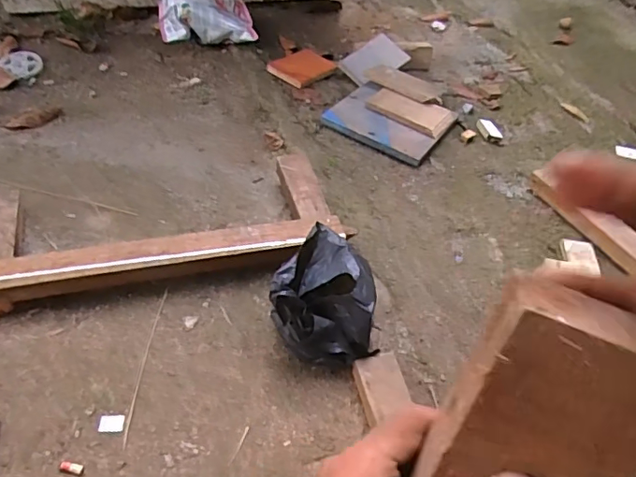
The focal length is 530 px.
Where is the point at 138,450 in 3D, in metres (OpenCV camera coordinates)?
(-0.229, 0.271, 0.673)

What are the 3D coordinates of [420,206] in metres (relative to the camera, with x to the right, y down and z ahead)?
(0.205, -0.064, 1.052)

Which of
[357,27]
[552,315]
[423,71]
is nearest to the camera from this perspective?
[552,315]

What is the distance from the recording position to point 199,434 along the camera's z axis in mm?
691

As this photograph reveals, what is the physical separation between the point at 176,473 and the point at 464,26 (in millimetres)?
1525

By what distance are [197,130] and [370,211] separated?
451 millimetres

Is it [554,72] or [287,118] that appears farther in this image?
[554,72]

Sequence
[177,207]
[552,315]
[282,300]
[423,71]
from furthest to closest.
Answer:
1. [423,71]
2. [177,207]
3. [282,300]
4. [552,315]

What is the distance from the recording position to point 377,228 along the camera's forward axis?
0.988 m

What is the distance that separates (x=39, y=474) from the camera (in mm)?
641

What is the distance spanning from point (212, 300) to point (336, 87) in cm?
73.6

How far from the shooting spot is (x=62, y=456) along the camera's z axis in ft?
2.169

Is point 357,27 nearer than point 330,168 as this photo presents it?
No

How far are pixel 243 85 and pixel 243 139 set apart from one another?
0.224 meters

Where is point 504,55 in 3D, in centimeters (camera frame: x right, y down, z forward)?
(55.1, -54.0, 155.5)

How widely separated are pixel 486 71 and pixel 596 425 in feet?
4.786

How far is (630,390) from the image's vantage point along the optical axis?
18.0cm

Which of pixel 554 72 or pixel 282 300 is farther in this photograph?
pixel 554 72

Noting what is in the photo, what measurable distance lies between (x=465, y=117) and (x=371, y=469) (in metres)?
1.181

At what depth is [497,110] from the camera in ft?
4.320

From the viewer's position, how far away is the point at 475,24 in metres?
1.669

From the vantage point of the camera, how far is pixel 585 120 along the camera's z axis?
51.90 inches

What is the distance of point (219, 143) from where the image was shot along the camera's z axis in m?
1.153
